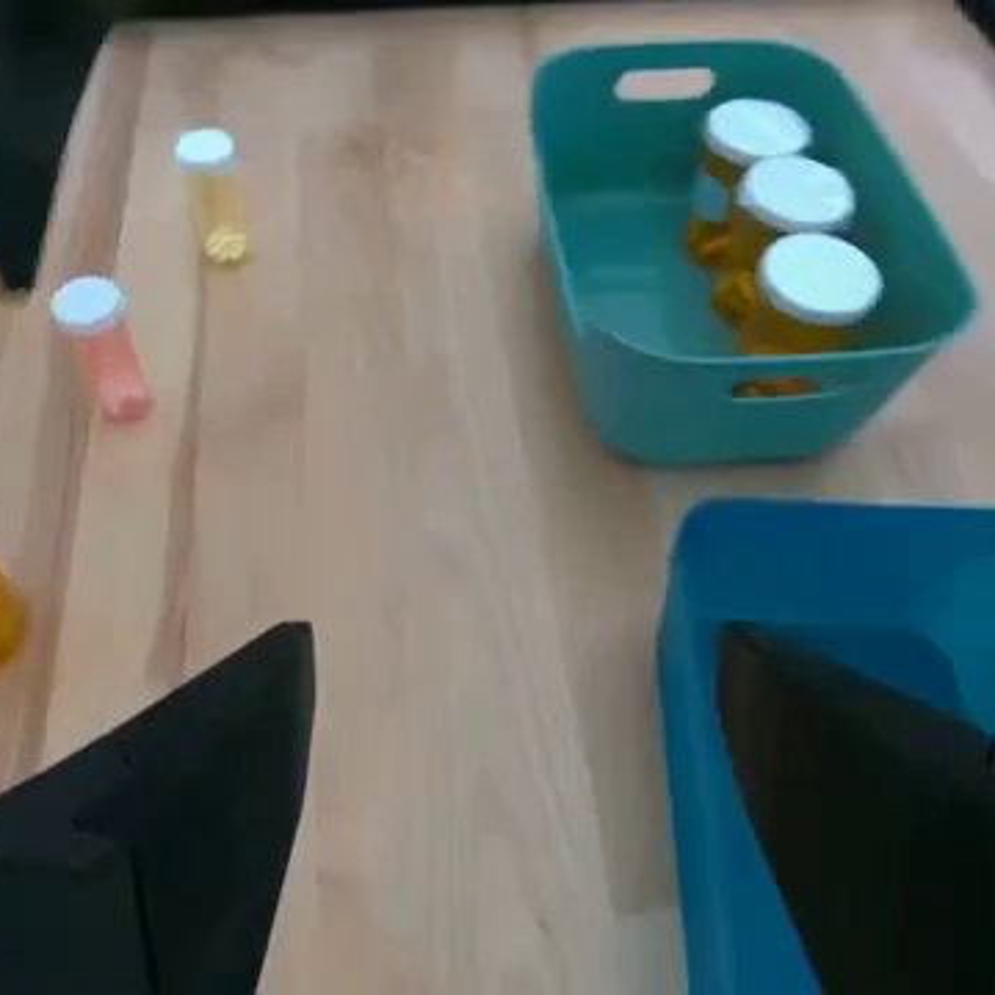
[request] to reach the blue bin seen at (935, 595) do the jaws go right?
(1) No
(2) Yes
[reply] 2
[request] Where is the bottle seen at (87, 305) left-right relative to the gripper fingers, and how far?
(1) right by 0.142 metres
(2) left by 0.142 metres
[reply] 2
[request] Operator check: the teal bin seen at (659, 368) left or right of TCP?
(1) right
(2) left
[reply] 1
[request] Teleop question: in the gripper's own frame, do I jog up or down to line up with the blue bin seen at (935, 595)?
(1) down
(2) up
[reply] 1
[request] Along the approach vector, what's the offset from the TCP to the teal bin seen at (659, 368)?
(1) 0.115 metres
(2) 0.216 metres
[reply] 2
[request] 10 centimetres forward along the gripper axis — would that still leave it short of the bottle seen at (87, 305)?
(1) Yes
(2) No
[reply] 1
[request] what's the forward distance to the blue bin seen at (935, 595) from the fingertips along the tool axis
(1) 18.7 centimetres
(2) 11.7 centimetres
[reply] 1
